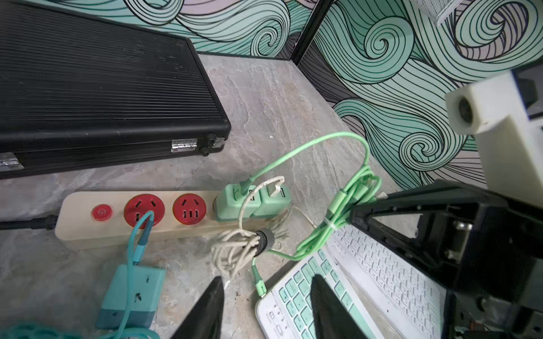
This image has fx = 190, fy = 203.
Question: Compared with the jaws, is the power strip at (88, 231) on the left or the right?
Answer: Left.

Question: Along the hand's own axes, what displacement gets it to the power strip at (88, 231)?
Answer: Left by 6.5 in; down by 1.4 in; forward by 2.8 in.

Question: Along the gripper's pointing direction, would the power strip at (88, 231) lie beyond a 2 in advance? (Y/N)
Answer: Y.

